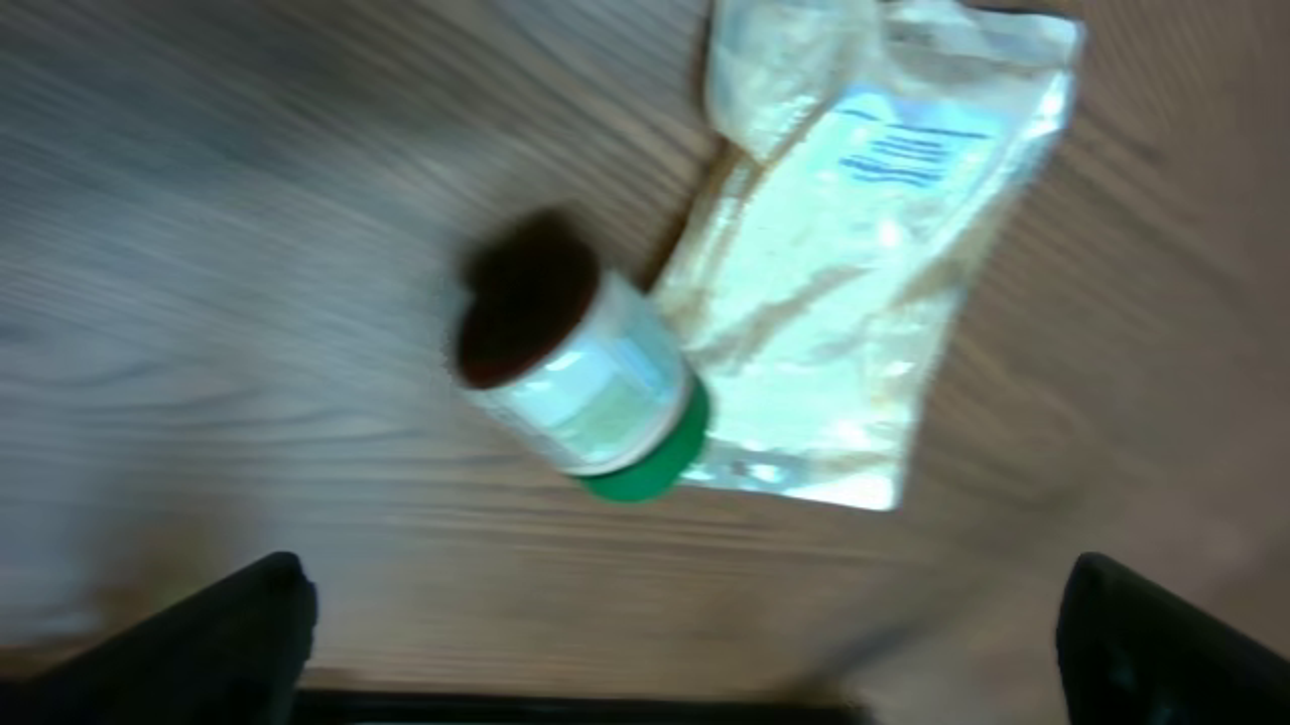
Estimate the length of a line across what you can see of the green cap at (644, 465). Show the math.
Physical size ≈ 5.0 cm
Edges: (606, 498), (709, 410)
Size in the image = √((709 − 606)² + (498 − 410)²) = 135 px
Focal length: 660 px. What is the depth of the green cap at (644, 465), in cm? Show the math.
Depth = focal length × physical size / size in the image = 660 × 5.0 / 135 = 24.4 cm
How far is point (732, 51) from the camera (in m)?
0.22
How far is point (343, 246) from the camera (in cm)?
22.2
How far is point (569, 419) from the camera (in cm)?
20.8
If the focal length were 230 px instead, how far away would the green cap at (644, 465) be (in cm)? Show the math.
Depth = focal length × physical size / size in the image = 230 × 5.0 / 135 = 8.5 cm
